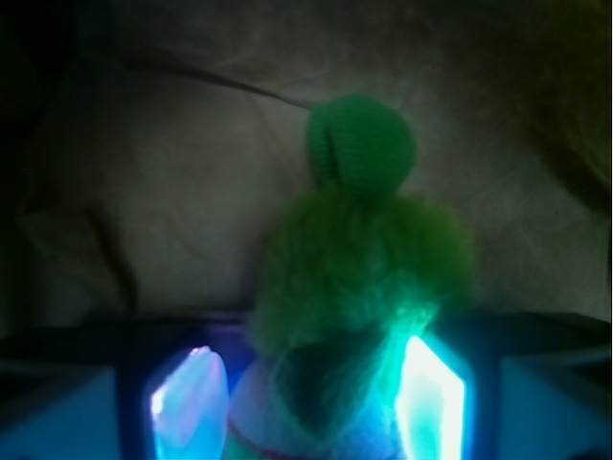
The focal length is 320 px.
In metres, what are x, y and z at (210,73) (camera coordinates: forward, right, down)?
(0.066, -0.017, -0.034)

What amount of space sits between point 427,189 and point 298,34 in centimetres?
4.6

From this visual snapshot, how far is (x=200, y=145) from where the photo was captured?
0.069 metres

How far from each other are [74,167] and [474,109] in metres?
0.090

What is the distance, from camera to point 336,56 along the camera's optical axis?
6.6 cm

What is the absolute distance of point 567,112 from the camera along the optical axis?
6.6 cm

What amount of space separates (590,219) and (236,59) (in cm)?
10.2

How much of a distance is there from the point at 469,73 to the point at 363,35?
0.026 m

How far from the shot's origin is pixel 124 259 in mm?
63

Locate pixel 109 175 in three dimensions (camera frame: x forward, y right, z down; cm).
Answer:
(6.4, -3.7, -1.2)

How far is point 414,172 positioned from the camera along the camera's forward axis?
0.075 m

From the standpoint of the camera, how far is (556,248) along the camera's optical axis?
7.8 cm

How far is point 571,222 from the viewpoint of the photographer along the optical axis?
0.079 metres

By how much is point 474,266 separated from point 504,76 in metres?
0.044

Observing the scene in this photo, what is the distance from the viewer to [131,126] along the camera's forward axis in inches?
2.57

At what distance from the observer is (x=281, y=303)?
64mm

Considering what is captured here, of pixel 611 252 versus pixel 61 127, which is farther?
pixel 611 252

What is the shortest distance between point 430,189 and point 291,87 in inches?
1.62

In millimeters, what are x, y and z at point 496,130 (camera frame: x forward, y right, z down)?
(75, 51, -26)

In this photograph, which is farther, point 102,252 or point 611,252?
point 611,252
